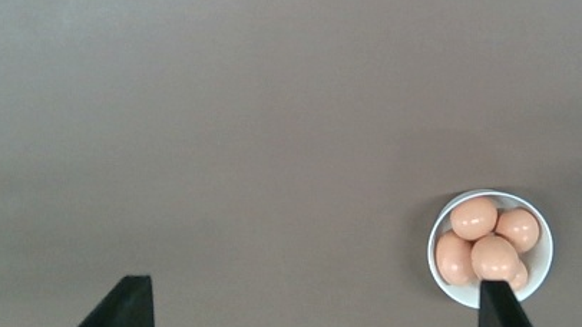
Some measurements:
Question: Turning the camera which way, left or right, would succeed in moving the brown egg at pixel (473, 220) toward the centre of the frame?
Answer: Right

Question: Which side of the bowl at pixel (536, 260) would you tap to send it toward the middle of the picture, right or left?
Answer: Right

